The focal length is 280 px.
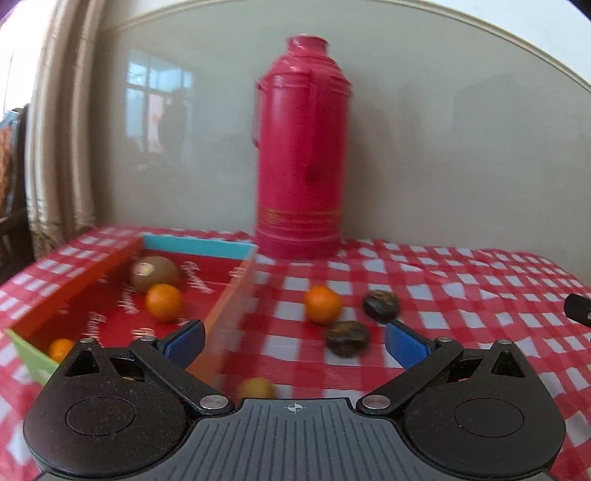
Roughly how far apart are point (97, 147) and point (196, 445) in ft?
2.583

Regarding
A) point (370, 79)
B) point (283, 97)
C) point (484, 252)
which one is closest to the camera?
point (283, 97)

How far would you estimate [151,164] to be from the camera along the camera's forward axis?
0.559m

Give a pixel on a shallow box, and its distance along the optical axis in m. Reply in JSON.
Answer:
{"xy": [229, 300], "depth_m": 0.226}

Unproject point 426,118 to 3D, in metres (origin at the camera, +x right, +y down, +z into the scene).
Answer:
(0.267, -0.280, 0.470)

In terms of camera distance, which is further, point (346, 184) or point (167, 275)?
point (346, 184)

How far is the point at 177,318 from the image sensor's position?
270 millimetres

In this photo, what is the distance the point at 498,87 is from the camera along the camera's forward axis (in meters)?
0.410

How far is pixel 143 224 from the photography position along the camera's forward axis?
61.3 centimetres

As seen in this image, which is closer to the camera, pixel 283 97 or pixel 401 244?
pixel 283 97

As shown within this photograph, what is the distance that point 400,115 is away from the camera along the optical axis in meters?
0.475

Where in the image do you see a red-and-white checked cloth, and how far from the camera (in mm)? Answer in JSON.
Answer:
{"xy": [462, 281], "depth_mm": 386}

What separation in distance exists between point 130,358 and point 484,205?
2.194ft

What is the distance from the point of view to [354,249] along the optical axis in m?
0.484

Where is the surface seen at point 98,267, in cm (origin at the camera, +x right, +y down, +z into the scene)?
(-22.3, 1.3, 25.5)

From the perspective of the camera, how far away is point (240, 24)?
430mm

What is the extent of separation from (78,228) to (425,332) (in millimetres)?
767

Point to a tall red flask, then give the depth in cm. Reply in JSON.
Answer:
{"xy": [303, 148], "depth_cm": 36.6}

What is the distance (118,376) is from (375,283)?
1.152ft

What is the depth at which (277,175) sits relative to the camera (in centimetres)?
39.7
